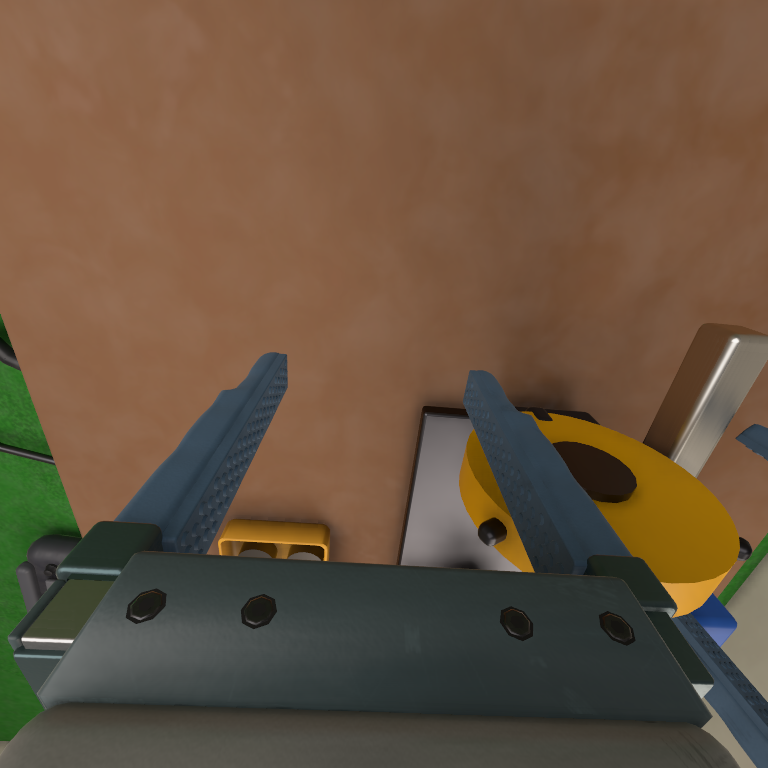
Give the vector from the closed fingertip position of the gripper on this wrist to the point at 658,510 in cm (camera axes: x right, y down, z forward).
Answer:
(11.0, 5.2, -2.5)

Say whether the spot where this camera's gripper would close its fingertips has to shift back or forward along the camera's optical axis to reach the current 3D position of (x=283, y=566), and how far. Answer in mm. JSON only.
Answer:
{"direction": "back", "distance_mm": 110}

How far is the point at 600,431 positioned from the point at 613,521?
2.78 inches

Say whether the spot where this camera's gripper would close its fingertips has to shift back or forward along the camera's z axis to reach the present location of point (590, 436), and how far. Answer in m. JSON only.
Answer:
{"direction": "forward", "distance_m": 0.021}

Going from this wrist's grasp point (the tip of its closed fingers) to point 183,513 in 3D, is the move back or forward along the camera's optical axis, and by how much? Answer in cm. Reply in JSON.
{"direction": "back", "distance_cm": 9.0}

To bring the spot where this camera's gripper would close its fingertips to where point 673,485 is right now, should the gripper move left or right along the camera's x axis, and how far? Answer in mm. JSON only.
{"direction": "right", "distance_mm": 127}

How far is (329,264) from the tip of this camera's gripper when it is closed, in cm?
12.3

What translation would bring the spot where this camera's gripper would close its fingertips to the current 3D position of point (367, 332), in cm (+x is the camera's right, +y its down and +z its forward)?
(-1.0, -3.6, 10.9)

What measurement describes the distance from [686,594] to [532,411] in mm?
104

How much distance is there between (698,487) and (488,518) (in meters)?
0.097

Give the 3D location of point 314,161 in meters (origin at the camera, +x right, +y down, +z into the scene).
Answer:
(-0.043, -0.137, 0.228)

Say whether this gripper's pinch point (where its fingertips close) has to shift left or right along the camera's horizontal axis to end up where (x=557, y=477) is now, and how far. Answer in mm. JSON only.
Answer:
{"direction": "right", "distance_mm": 50}

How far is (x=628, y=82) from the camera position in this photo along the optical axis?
0.213 meters

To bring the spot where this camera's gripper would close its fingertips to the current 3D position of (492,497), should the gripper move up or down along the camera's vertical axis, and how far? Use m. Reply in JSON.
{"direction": "down", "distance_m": 0.046}

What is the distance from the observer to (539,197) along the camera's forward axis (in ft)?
0.783

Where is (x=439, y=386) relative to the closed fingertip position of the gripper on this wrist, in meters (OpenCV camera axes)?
(0.048, 0.005, 0.130)

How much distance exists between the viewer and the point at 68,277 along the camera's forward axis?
0.256 m

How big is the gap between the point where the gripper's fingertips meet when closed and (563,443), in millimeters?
92

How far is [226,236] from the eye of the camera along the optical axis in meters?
0.246

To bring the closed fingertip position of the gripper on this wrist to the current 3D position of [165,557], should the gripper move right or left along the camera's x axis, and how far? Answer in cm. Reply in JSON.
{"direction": "left", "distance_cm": 3.1}
